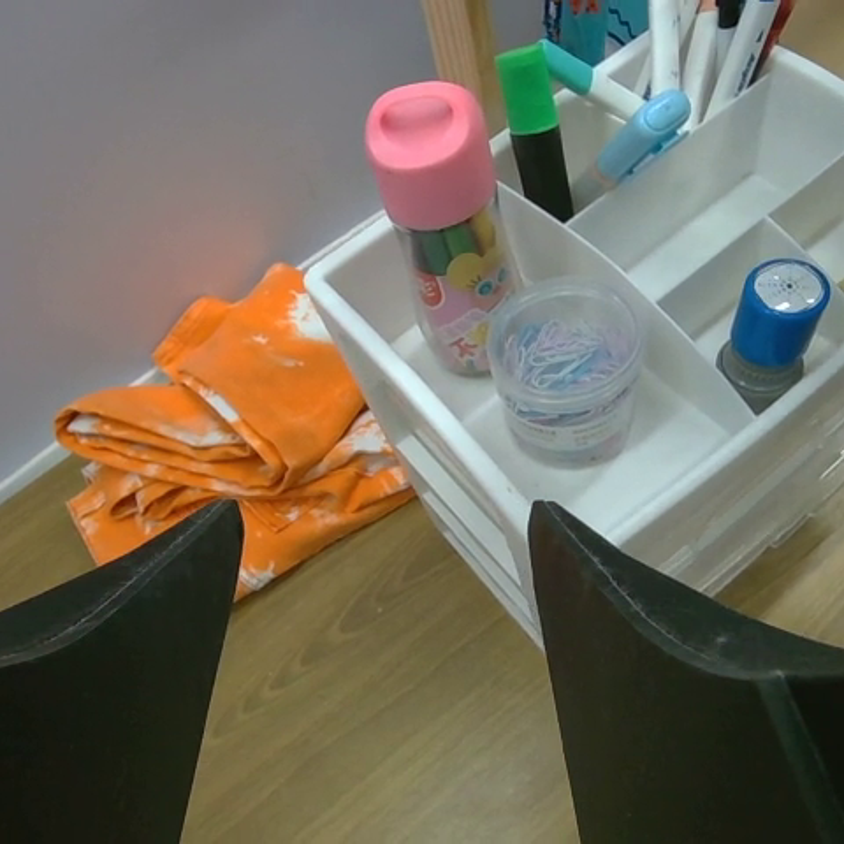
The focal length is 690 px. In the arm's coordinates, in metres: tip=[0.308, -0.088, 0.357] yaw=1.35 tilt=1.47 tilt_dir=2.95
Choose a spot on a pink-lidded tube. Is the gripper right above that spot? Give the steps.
Pink-lidded tube: pixel (426, 127)
Spot straight below the gripper: (541, 759)
Gap right in the image: about 0.011 m (as if seen from straight overhead; perspective puts the point's pixel left of the landing spot)
Gap up in the image: about 0.145 m
Image right, in the arm's axes = (cos(yaw), sin(yaw)) = (cos(1.35), sin(1.35)) = (0.219, 0.976)
Image up, in the arm's axes = (-sin(yaw), cos(yaw)) = (-0.976, 0.219)
Move = gap right * image right + gap up * image up = 0.011 * (0.219, 0.976) + 0.145 * (-0.976, 0.219) = (-0.139, 0.042) m
New position = tip + move = (0.308, -0.088) + (-0.139, 0.042) = (0.169, -0.046) m
Distance to move = sqrt((-0.139)^2 + 0.042^2) = 0.145 m
Lined up (within 0.02 m)? 0.145 >= 0.02, so no
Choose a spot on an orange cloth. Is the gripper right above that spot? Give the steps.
Orange cloth: pixel (261, 421)
Spot straight below the gripper: (541, 759)
Gap right in the image: about -0.173 m
Gap up in the image: about 0.222 m
Image right, in the arm's axes = (cos(yaw), sin(yaw)) = (cos(1.35), sin(1.35)) = (0.219, 0.976)
Image up, in the arm's axes = (-sin(yaw), cos(yaw)) = (-0.976, 0.219)
Move = gap right * image right + gap up * image up = -0.173 * (0.219, 0.976) + 0.222 * (-0.976, 0.219) = (-0.255, -0.120) m
New position = tip + move = (0.308, -0.088) + (-0.255, -0.120) = (0.053, -0.208) m
Distance to move = sqrt((-0.255)^2 + (-0.120)^2) = 0.282 m
Lined up (within 0.02 m)? 0.282 >= 0.02, so no
